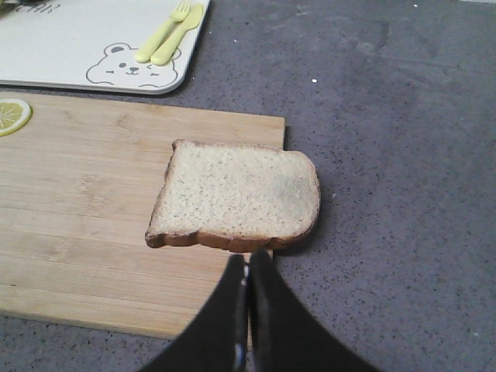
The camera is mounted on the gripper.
[request] If a sheet slid horizontally across the camera's lens and covered the slice located at (16,111) before the bread located at (233,197), which side did it come in from, left or right?
1: right 2: left
[reply] 2
[request] From the camera's view, is it untrue that the slice located at (16,111) is not to the left of the bread located at (233,197)?
1: yes 2: no
[reply] 1
